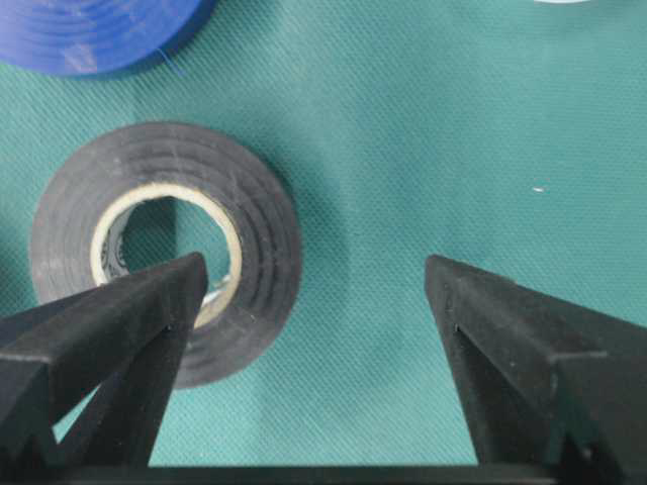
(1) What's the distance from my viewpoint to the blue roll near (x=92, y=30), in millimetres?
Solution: ~150 millimetres.
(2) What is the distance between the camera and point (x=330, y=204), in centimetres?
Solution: ~17.4 centimetres.
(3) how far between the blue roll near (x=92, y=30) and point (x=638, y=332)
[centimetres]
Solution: ~12.9 centimetres.
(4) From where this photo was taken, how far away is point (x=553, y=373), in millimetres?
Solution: ~84 millimetres.
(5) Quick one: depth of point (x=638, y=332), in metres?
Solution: ~0.093 metres.
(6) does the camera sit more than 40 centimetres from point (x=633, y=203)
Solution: No.
